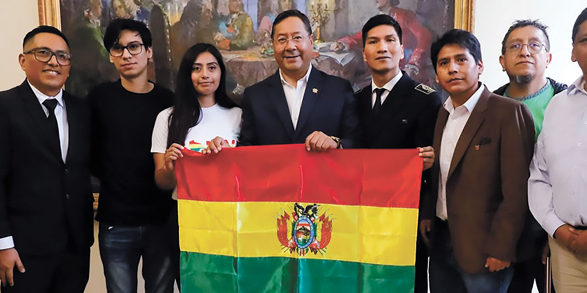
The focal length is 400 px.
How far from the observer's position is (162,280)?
91.6 inches

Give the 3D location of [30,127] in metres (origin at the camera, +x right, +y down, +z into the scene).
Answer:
(-1.36, -0.10, 2.08)

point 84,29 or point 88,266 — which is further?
point 84,29

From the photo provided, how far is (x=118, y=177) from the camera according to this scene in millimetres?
2256

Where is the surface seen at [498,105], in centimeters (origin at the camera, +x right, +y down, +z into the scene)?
(94, -19, 184)

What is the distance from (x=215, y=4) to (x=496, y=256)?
2.34 meters

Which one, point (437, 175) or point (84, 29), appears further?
point (84, 29)

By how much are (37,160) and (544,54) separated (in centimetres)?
275

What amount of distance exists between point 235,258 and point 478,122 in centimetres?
135

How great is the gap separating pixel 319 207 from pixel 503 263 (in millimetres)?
854

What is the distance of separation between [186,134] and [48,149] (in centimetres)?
71

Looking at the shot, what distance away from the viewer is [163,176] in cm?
217

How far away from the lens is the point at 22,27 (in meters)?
3.02

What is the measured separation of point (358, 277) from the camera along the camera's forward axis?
1.95 m

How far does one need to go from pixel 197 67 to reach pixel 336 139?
86 cm

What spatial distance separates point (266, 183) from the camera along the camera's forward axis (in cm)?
205

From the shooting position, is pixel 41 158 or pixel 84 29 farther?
pixel 84 29

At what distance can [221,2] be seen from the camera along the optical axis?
284cm

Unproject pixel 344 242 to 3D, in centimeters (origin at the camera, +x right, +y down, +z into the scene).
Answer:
(25, 47, 197)

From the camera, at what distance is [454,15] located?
273 centimetres

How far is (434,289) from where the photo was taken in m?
2.12
